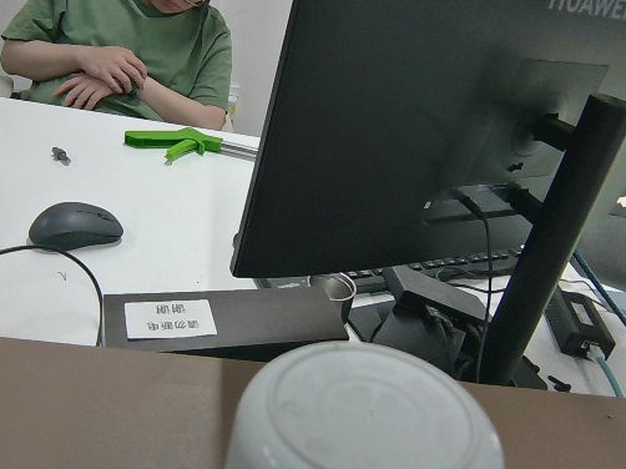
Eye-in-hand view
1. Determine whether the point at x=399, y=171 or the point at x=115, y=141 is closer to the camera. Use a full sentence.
Of the point at x=399, y=171 and the point at x=115, y=141, the shallower in depth is the point at x=399, y=171.
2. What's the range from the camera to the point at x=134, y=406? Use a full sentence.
The point at x=134, y=406 is at a depth of 403mm.
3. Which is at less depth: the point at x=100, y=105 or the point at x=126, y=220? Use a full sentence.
Of the point at x=100, y=105 and the point at x=126, y=220, nearest the camera position is the point at x=126, y=220.
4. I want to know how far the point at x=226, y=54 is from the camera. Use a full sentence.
Along the camera's viewing axis, the point at x=226, y=54 is 1440mm out.
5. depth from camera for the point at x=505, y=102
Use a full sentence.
The camera sees the point at x=505, y=102 at a depth of 495mm.
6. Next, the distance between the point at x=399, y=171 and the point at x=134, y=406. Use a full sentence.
In the real scene, the point at x=399, y=171 and the point at x=134, y=406 are separated by 278mm, point to point.
